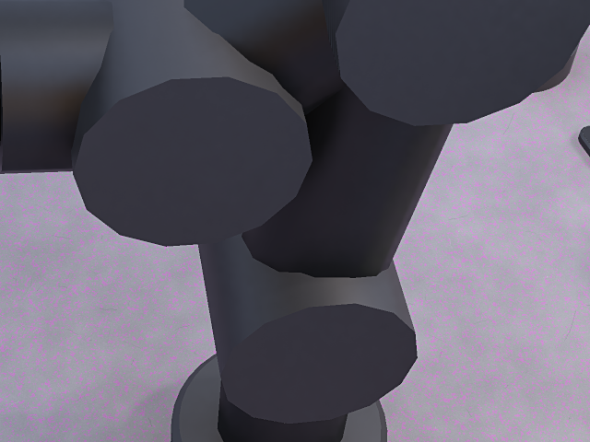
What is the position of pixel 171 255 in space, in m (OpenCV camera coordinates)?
(-0.077, 0.022, 0.768)

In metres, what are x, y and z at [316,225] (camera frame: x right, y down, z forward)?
(0.009, 0.002, 0.495)

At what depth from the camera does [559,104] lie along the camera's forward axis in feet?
2.952

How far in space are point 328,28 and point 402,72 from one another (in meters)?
0.029

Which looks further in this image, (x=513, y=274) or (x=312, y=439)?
(x=513, y=274)

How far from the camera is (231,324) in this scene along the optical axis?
521 millimetres

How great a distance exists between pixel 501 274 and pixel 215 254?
28.7 cm

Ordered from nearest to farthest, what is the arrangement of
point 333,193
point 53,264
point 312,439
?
point 333,193 < point 312,439 < point 53,264

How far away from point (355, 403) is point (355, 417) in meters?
0.096

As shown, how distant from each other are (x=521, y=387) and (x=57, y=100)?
38.7 centimetres

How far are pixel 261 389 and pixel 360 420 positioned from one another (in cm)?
12.9

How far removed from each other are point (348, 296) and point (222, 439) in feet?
0.545

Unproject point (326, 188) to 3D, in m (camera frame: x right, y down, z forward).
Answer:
(0.012, -0.013, 0.481)

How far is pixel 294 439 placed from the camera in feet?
1.982

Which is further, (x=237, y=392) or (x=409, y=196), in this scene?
(x=237, y=392)

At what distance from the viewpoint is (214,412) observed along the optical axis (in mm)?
651

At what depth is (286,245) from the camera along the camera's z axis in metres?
0.508

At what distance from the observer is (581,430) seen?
707 millimetres

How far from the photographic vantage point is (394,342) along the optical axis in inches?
20.95

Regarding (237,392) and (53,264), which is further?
(53,264)

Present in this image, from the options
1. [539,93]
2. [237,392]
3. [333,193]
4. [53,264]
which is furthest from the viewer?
[539,93]

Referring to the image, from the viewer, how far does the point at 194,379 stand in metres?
0.664

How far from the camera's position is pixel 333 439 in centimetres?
62.3
